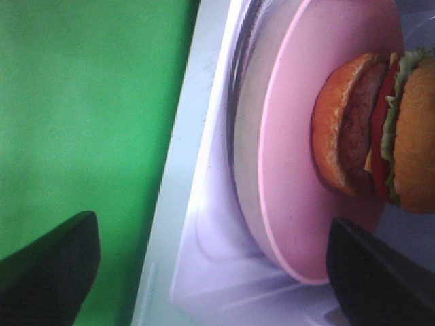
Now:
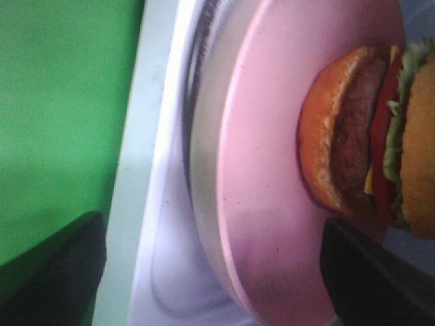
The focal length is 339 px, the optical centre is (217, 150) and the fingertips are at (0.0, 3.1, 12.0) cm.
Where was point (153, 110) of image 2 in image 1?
[205, 93]
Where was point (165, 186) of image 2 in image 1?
[209, 154]
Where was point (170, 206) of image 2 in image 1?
[212, 170]
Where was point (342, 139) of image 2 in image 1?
[349, 126]
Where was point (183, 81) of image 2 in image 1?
[229, 74]
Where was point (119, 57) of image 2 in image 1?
[174, 53]
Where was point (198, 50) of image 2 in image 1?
[242, 49]
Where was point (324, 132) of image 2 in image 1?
[334, 120]
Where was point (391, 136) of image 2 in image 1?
[388, 123]
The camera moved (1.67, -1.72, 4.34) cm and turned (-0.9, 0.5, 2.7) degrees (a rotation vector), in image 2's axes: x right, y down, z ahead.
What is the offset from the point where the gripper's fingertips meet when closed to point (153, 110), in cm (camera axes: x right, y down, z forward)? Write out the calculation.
Match in image 1: (205, 93)
Lens distortion: small
Without the rotation = (205, 93) rotated by (0.9, -0.5, -2.7) degrees = (199, 88)
Shift in x = 199 - 153 = 46 px
Pixels from centre = 199 - 217 = -18 px
Depth = (focal length * move right - pixels from centre * move ahead) / shift = (339 * 1.67 - (-18) * 4.34) / 46 = (566.13 - (-78.12)) / 46 = 644.25 / 46 = 14.0 cm
Right of the camera = (x - centre x) * depth / focal length = (153 - 217) * 14.0 / 339 = -2.6 cm
Down from the camera = (y - centre y) * depth / focal length = (110 - 150) * 14.0 / 339 = -1.7 cm
Offset = (right, down, depth) - fingertips = (-2.6, -1.7, 14.0) - (0.0, 3.1, 12.0) = (-2.6, -4.8, 2.0) cm
If I closed now, would that point be between the fingertips? no
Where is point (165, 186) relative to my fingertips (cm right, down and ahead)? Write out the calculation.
Match in image 1: (209, 154)
Lens distortion: small
Without the rotation = (209, 154) rotated by (0.9, -0.5, -2.7) degrees = (206, 149)
Shift in x = 206 - 165 = 41 px
Pixels from centre = 206 - 217 = -11 px
Depth = (focal length * move right - pixels from centre * move ahead) / shift = (339 * 1.67 - (-11) * 4.34) / 41 = (566.13 - (-47.74)) / 41 = 613.87 / 41 = 15.0 cm
Right of the camera = (x - centre x) * depth / focal length = (165 - 217) * 15.0 / 339 = -2.3 cm
Down from the camera = (y - centre y) * depth / focal length = (186 - 150) * 15.0 / 339 = 1.6 cm
Offset = (right, down, depth) - fingertips = (-2.3, 1.6, 15.0) - (0.0, 3.1, 12.0) = (-2.3, -1.5, 3.0) cm
If I closed now, would that point be between the fingertips? no
